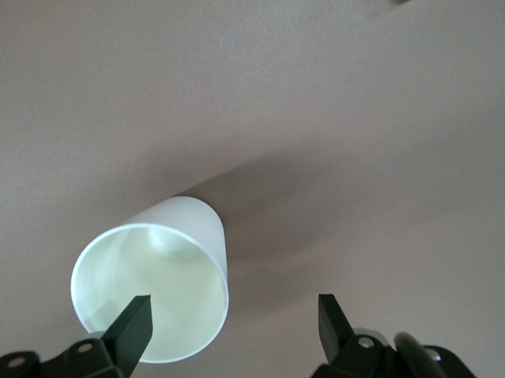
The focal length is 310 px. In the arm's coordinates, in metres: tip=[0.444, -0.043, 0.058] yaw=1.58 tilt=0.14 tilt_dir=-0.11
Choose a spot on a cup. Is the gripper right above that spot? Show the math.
Cup: at (166, 255)
Where the gripper would land: (240, 249)
Error right in the picture ≈ -0.054 m
Error up in the picture ≈ -0.003 m
Picture right, in the arm's axes = (cos(yaw), sin(yaw)) = (cos(1.58), sin(1.58)) = (-0.009, 1.000)
Picture up, in the arm's axes = (-sin(yaw), cos(yaw)) = (-1.000, -0.009)
Move = error right · picture right + error up · picture up = -0.054 · (-0.009, 1.000) + (-0.003) · (-1.000, -0.009) = (0.003, -0.054) m
New position = tip + move = (0.444, -0.043) + (0.003, -0.054) = (0.447, -0.097) m
Distance to move = √(0.003² + (-0.054)²) = 0.054 m
Lined up (within 0.02 m)? 0.054 ≥ 0.02, so no
